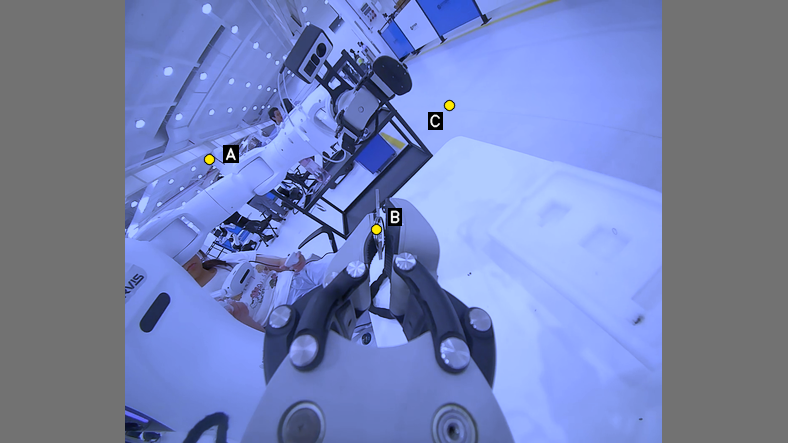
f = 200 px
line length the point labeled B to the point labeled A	22.2 feet.
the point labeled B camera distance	0.4 feet.
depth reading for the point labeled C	7.3 feet.
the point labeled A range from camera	16.2 feet.
